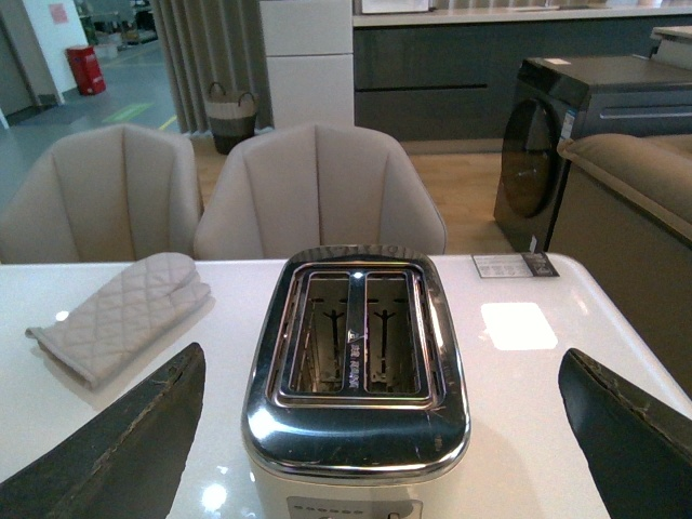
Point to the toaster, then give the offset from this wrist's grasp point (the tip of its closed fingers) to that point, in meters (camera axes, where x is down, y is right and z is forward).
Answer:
[357,357], offset (0.047, 0.001, 0.223)

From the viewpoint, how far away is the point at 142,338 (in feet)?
1.903

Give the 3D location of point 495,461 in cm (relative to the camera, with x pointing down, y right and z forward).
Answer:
(20.9, 15.9, 45.4)

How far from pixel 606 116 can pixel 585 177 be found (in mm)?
236

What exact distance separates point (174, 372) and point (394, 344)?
371 mm

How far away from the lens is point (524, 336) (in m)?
0.615

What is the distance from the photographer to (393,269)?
1.368ft

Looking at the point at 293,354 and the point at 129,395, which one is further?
the point at 293,354

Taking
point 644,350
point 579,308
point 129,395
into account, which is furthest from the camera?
point 579,308

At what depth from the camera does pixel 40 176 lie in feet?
3.039

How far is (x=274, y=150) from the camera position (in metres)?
0.888

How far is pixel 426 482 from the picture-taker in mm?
260

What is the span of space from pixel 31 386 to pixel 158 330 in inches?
6.45

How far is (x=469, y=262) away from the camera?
30.45 inches

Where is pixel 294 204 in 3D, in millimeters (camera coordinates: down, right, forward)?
(-127, -110, 923)

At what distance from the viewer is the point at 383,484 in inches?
10.16

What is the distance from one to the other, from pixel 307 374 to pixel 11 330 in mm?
547

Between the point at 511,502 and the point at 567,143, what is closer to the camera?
the point at 511,502
